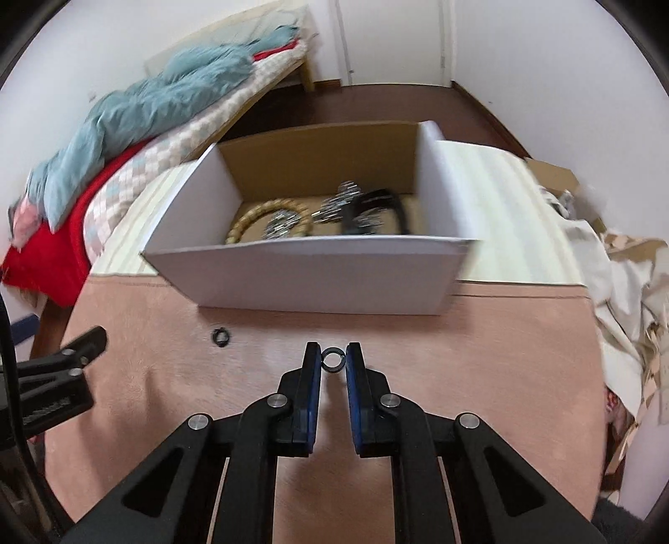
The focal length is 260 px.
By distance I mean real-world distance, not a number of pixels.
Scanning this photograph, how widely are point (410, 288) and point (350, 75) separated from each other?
91.50 inches

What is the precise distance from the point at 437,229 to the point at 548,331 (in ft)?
0.362

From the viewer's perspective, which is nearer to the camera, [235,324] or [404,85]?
[235,324]

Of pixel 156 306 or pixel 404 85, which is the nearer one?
pixel 156 306

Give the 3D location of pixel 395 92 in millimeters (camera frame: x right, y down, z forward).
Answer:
(482, -1471, 1533)

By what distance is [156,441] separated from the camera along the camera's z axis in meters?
0.130

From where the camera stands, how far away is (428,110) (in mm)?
1288

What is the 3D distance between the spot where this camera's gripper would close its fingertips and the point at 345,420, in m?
0.040

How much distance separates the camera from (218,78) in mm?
555

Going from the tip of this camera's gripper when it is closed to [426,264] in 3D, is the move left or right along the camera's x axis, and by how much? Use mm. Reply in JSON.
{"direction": "right", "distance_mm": 41}

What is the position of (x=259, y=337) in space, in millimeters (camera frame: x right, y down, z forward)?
(-49, 35, 165)

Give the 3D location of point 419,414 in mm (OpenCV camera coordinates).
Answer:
(25, 38, 66)

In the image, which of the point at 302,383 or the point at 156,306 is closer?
the point at 302,383

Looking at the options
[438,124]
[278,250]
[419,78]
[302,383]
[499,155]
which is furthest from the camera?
[419,78]

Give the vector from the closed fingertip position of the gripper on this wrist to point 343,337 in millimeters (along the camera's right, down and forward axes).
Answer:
(6, -4, 27)

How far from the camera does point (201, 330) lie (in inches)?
6.84

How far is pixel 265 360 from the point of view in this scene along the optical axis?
0.155 m

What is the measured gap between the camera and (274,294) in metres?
0.151

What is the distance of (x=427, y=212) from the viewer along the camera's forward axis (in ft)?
0.566

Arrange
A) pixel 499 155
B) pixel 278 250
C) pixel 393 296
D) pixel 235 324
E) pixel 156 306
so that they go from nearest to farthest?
pixel 278 250 → pixel 393 296 → pixel 235 324 → pixel 156 306 → pixel 499 155

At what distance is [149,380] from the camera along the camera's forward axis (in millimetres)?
156

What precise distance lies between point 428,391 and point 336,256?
92 mm

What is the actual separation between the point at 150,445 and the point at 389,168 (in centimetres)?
28.9

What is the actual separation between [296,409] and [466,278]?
14.6 centimetres

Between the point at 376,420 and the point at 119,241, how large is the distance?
0.380 m

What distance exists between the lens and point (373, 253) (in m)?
0.108

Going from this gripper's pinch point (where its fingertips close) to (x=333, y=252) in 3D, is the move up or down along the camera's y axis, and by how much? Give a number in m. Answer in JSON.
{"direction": "up", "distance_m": 0.050}
